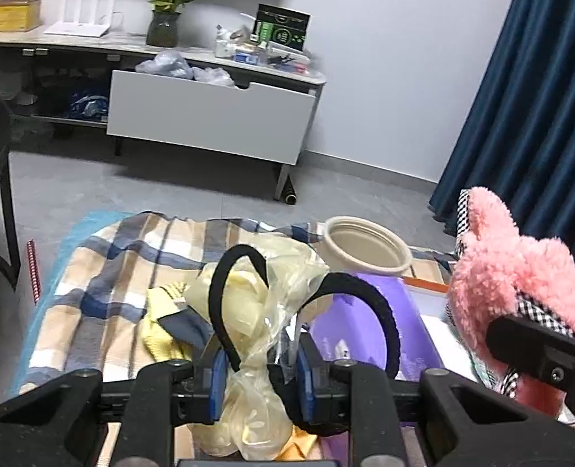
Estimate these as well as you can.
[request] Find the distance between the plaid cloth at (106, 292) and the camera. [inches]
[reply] The image puts the plaid cloth at (106, 292) at a depth of 12.3 inches.
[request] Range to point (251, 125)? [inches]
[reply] The camera sees point (251, 125) at a depth of 40.2 inches.
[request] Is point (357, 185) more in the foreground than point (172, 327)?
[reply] No
